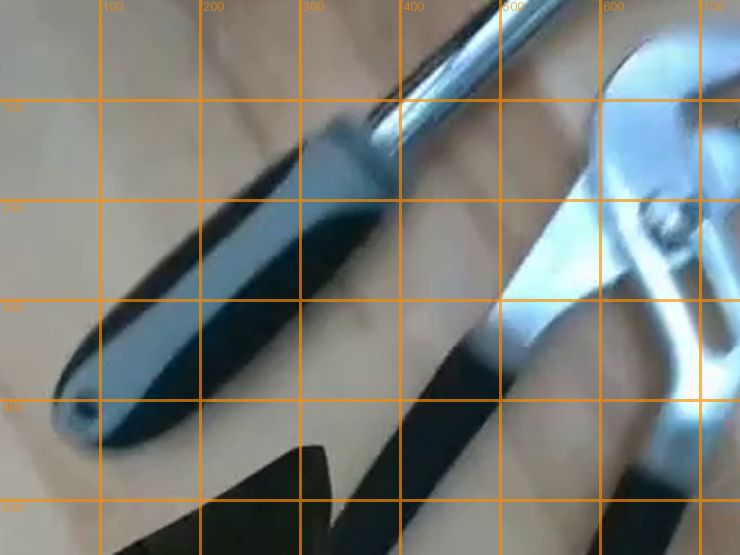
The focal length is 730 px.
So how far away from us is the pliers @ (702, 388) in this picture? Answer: 146 mm
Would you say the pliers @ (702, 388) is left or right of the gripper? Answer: right
